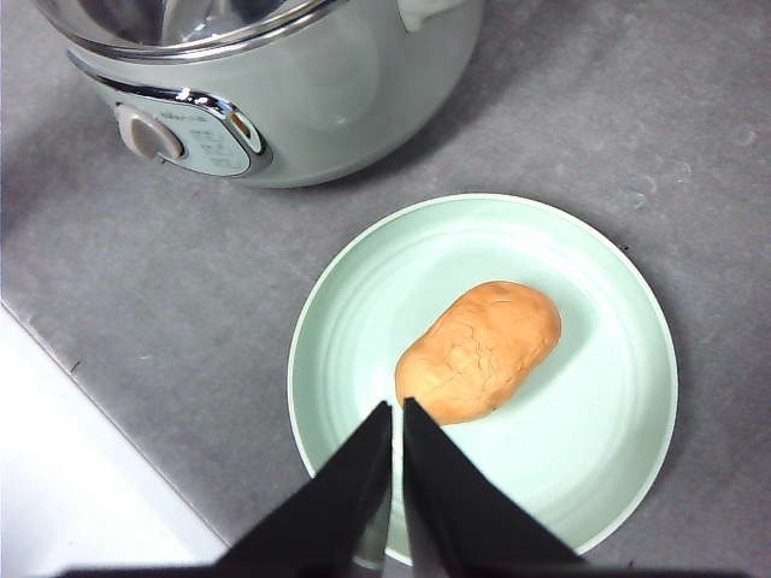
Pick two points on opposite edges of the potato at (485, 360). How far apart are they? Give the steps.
Actual size ≈ 4.9 cm
Endpoints: (440, 317), (515, 389)
Size in pixels = √((515 − 440)² + (389 − 317)²) = 104 px
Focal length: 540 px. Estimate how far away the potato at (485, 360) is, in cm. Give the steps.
Depth = focal length × actual size ÷ size in pixels = 540 × 4.9 ÷ 104 = 25.4 cm
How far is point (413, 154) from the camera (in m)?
0.364
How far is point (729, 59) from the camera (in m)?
0.338
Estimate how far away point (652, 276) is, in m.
0.306
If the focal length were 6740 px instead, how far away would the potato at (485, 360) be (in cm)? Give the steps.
Depth = focal length × actual size ÷ size in pixels = 6740 × 4.9 ÷ 104 = 317.6 cm
